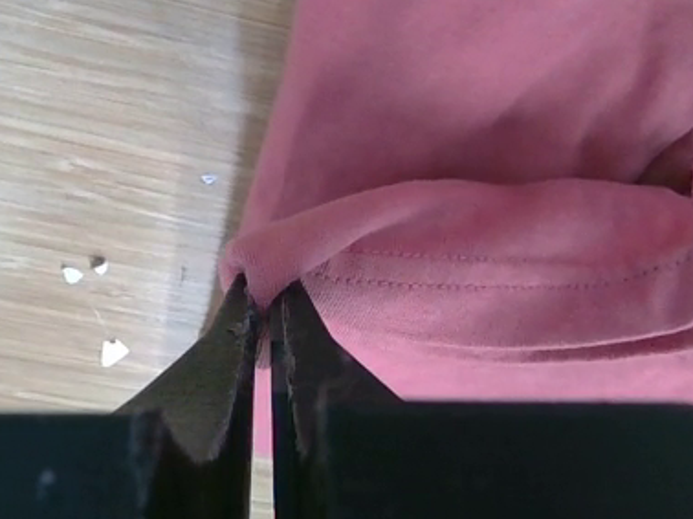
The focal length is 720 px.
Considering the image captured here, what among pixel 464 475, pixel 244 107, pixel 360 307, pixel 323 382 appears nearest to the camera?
pixel 464 475

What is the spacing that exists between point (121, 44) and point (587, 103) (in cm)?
11.5

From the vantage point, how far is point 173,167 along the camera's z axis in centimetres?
19.9

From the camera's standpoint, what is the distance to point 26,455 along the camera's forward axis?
3.2 cm

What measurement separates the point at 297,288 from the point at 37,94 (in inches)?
3.77

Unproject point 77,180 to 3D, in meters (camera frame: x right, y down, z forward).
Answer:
(-0.077, -0.023, 0.201)

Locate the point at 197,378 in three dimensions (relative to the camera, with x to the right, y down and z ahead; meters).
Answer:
(-0.019, 0.015, 0.091)

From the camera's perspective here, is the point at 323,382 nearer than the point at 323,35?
Yes

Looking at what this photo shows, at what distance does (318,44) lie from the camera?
0.534 ft

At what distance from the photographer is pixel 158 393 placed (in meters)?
0.09

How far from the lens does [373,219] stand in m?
0.15

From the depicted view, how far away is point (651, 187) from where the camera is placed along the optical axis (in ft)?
0.59

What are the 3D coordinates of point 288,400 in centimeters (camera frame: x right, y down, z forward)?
(-0.7, 1.7, 8.6)

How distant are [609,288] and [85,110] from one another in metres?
0.14

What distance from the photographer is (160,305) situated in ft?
0.79

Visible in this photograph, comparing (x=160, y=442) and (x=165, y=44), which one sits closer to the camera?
(x=160, y=442)

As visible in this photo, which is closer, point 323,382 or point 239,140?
point 323,382

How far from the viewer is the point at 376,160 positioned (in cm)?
18.3

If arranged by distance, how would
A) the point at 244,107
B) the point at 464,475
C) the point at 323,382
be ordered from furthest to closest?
the point at 244,107 → the point at 323,382 → the point at 464,475

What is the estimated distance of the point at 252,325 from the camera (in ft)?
0.37

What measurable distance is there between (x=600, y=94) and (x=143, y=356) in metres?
0.17

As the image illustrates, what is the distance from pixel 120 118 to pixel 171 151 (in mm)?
17

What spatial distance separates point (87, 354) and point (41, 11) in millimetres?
135
